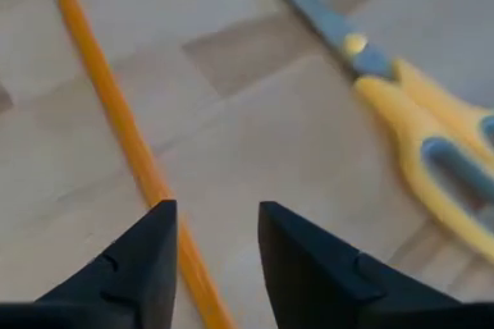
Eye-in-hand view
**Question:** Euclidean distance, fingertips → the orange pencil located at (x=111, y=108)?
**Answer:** The fingertips are 6.7 centimetres from the orange pencil located at (x=111, y=108).

